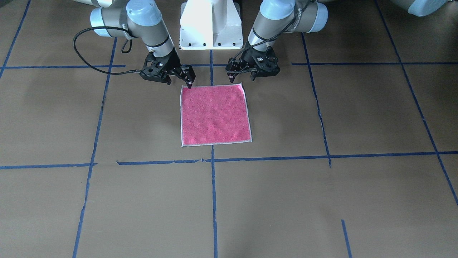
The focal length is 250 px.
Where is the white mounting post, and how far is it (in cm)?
(204, 24), 100.4 cm
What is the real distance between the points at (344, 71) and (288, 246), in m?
0.714
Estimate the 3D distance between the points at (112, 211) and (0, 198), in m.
0.343
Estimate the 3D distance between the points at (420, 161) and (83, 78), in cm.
127.5
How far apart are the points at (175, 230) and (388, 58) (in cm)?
109.3
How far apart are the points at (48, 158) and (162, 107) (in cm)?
40.7
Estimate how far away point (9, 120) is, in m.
0.858
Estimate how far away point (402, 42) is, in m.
1.089
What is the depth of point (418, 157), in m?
0.877
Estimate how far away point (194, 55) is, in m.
1.013
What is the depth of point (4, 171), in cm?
78.9
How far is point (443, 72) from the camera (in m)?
1.032
